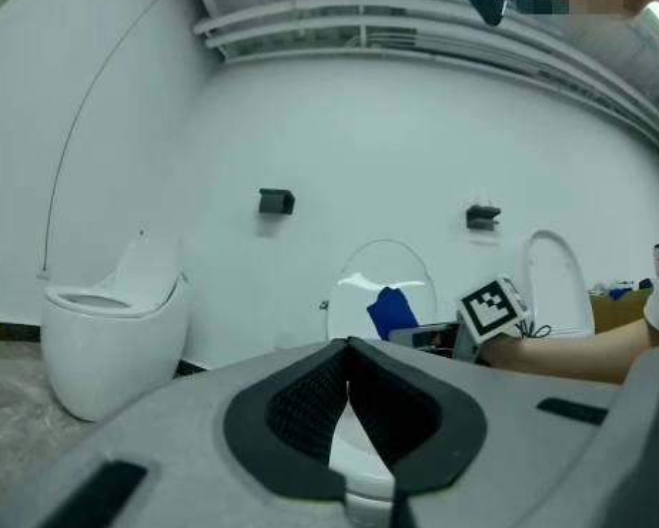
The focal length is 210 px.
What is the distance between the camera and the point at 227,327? 43.3 inches
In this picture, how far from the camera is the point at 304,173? 46.2 inches
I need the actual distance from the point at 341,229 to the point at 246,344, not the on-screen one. 30.7 inches
